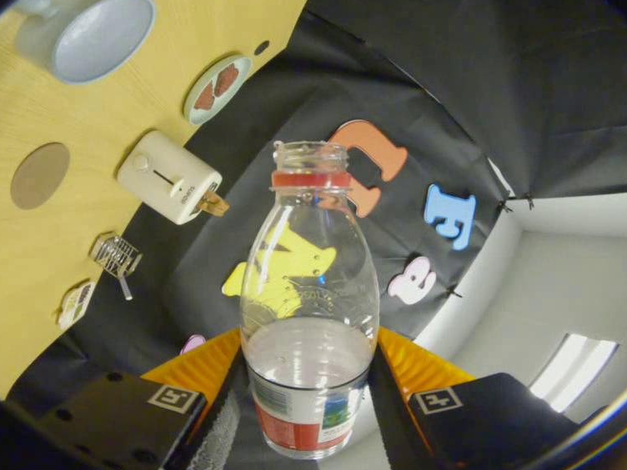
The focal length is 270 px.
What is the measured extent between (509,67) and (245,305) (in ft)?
3.571

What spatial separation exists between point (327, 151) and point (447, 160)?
1180 millimetres

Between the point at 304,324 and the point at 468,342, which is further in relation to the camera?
the point at 468,342

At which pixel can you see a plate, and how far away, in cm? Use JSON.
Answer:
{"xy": [218, 88], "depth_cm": 48.9}

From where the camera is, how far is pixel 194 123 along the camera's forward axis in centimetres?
53.0

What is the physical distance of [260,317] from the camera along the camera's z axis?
10.0cm

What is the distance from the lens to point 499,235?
154.7 centimetres

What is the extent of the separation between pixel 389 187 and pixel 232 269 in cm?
66.3

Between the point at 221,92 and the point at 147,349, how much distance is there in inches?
40.01

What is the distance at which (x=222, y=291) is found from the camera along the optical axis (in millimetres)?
851

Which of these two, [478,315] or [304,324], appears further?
[478,315]

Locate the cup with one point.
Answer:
(89, 32)

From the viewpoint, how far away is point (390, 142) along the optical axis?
947 mm

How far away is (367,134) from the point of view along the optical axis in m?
0.904

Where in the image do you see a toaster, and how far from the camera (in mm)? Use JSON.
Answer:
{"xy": [170, 177], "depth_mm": 407}

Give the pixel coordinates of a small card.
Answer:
[75, 303]

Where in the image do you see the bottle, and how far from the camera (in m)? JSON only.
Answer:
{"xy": [308, 303], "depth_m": 0.097}

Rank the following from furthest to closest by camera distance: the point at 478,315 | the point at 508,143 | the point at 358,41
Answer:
the point at 478,315, the point at 508,143, the point at 358,41

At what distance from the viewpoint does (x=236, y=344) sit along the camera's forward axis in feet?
0.388

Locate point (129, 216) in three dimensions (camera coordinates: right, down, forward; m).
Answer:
(-0.506, -0.052, 0.631)

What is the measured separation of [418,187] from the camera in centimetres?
105.5

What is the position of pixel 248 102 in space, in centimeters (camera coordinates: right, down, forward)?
(-20.2, -46.6, 73.6)

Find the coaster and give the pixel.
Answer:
(40,176)
